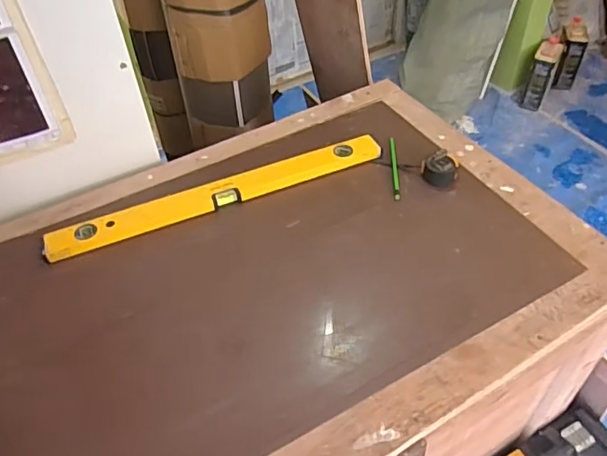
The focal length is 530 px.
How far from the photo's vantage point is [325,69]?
1457 millimetres

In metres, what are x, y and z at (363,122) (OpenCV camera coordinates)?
(0.122, -0.212, 1.077)

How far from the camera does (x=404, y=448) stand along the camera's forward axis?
25.64 inches

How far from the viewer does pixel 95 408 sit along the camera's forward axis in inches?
26.67

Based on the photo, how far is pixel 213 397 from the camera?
68.4 cm

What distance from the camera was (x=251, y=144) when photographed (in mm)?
1066

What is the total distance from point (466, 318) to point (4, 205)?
0.806m

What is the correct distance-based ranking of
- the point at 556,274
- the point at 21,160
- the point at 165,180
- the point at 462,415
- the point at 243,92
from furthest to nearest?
the point at 243,92, the point at 165,180, the point at 21,160, the point at 556,274, the point at 462,415

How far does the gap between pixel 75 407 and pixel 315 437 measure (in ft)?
1.009

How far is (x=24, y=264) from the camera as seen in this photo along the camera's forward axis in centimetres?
84.7

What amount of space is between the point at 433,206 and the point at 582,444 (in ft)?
1.946

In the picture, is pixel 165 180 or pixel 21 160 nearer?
pixel 21 160

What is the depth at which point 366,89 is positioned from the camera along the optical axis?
117.0 centimetres

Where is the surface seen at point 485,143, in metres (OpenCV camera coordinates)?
(0.778, -0.362, 2.281)

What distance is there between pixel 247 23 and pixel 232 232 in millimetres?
679

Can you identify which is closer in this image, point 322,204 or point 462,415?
point 462,415

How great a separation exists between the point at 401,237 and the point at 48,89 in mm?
617

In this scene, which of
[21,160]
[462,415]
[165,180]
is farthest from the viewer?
[165,180]

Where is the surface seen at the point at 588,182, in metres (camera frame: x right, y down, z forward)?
(1.101, -0.176, 2.059)

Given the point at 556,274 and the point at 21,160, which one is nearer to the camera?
the point at 556,274

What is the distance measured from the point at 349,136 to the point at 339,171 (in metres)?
0.112

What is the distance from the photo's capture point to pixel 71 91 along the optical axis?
872mm

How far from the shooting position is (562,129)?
7.542ft
